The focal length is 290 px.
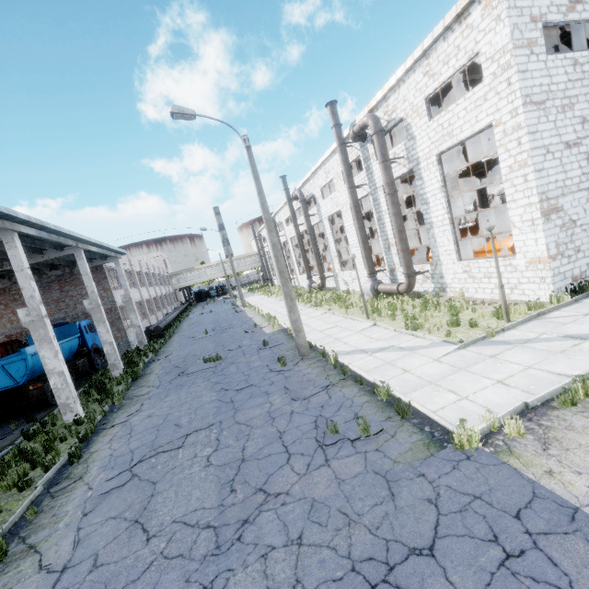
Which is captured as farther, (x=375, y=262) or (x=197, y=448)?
(x=375, y=262)

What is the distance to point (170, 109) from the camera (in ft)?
34.1

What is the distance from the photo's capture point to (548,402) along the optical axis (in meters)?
5.73

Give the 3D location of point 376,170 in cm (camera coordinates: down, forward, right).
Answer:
(-762, 1814, 507)

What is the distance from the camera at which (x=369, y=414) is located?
22.7 ft

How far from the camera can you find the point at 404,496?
179 inches

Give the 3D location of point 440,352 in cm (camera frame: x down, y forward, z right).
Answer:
(177, 909, 450)

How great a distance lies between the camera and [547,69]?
10117 mm

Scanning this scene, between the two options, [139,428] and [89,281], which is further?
[89,281]

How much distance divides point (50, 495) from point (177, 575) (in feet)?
17.0

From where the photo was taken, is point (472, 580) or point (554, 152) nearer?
point (472, 580)

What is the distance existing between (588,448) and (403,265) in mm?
12512

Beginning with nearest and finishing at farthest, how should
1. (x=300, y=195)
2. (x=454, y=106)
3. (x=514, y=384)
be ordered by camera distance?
(x=514, y=384) → (x=454, y=106) → (x=300, y=195)

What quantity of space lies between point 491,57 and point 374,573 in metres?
14.8

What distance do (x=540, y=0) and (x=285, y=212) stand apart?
29686 millimetres

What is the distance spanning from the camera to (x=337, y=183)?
2325 centimetres

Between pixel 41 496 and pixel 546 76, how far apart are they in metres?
19.6

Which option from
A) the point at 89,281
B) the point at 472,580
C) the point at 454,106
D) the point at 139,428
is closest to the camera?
the point at 472,580

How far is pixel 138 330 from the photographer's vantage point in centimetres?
2427

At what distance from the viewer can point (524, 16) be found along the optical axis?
9758 millimetres

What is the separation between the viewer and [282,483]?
549cm

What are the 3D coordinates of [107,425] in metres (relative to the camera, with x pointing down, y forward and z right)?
(4.65, 10.45, -6.65)

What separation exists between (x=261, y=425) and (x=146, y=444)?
352cm
